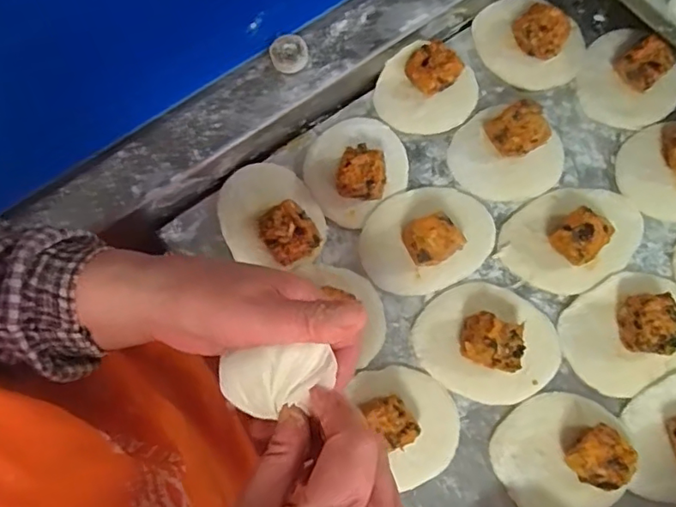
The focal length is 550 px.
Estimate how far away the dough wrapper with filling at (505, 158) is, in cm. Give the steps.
Edge pixels: (446, 151), (563, 151)
Real span ~ 9.3 cm
Apparent span = 563 - 446 = 117 px
Depth = focal length * real span / apparent span = 550 * 9.3 / 117 = 43.7 cm
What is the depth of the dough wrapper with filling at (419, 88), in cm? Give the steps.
Edge pixels: (373, 92), (479, 92)
Real span ~ 8.9 cm
Apparent span = 479 - 373 = 106 px
Depth = focal length * real span / apparent span = 550 * 8.9 / 106 = 46.2 cm
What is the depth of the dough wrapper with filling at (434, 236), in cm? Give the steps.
Edge pixels: (357, 245), (495, 245)
Real span ~ 10.6 cm
Apparent span = 495 - 357 = 138 px
Depth = focal length * real span / apparent span = 550 * 10.6 / 138 = 42.2 cm
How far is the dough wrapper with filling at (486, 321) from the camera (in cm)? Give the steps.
Edge pixels: (411, 343), (559, 343)
Real span ~ 10.7 cm
Apparent span = 559 - 411 = 148 px
Depth = focal length * real span / apparent span = 550 * 10.7 / 148 = 39.8 cm
